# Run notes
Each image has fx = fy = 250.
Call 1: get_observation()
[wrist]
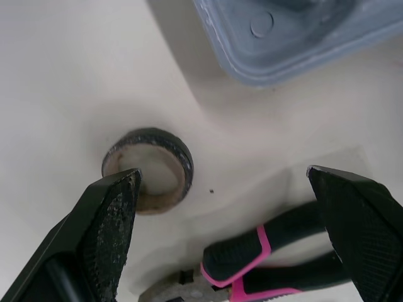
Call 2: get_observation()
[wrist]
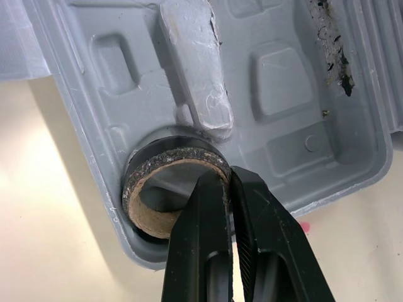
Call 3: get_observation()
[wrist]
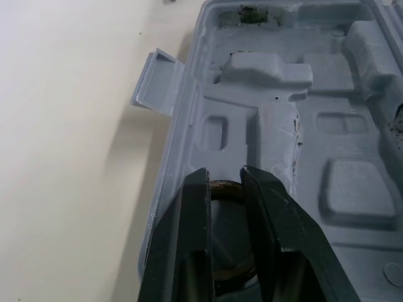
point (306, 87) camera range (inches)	5.3
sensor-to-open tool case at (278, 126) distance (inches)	4.5
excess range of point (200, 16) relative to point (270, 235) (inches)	3.9
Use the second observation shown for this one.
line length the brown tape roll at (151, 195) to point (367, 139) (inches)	3.7
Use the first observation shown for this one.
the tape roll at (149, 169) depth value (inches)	4.3
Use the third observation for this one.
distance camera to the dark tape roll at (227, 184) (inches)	3.8
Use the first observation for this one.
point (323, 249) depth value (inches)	5.0
